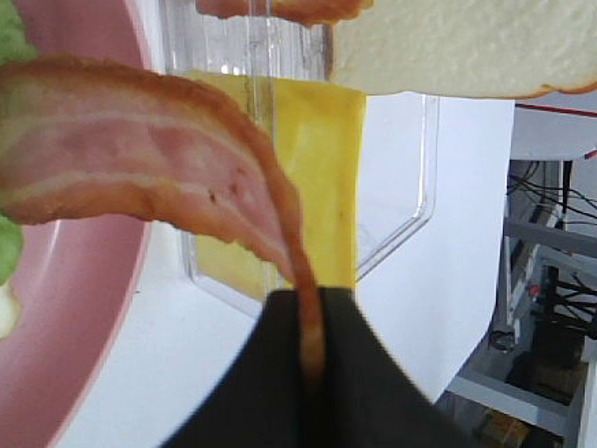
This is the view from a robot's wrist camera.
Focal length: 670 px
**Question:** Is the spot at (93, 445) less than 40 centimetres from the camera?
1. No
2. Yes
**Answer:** 2

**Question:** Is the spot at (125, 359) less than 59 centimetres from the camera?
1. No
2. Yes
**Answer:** 2

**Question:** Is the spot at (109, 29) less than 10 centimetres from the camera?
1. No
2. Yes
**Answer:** 1

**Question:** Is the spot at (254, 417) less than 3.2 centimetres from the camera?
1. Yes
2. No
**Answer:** 2

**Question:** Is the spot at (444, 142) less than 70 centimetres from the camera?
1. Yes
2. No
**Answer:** 1

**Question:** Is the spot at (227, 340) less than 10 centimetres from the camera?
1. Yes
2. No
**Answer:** 2

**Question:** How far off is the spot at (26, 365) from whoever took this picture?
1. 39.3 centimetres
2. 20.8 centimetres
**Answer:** 2

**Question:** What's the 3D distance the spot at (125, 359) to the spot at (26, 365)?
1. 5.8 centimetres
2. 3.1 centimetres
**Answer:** 1

